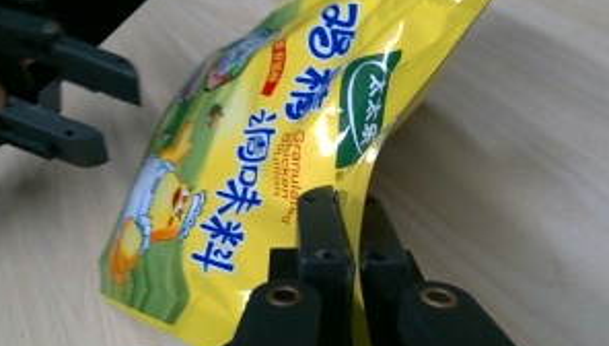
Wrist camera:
Roughly how much farther back than pixel (118, 260) is pixel (116, 163)?
a: 83 millimetres
b: 41 millimetres
c: 169 millimetres
a
Say the depth of pixel (165, 258).
a: 162 millimetres
b: 246 millimetres
a
So how far is pixel (118, 260) from pixel (163, 285)?
a: 84 millimetres
b: 39 millimetres
c: 183 millimetres
b
How far away from the viewer does pixel (163, 285) sit?
a: 84 millimetres
b: 307 millimetres
c: 586 millimetres
d: 161 millimetres
d
Pick the nearer of pixel (346, 62) and pixel (256, 64).
a: pixel (346, 62)
b: pixel (256, 64)
a
From this vantage point, how far off is pixel (184, 48)?
a: 299 millimetres
b: 460 millimetres
a
